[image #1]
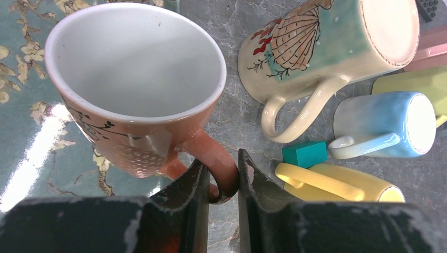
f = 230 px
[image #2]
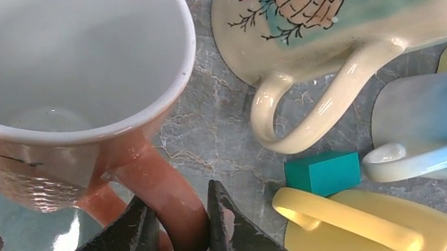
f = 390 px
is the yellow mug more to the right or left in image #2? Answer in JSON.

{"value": "right"}

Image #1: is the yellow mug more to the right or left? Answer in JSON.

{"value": "right"}

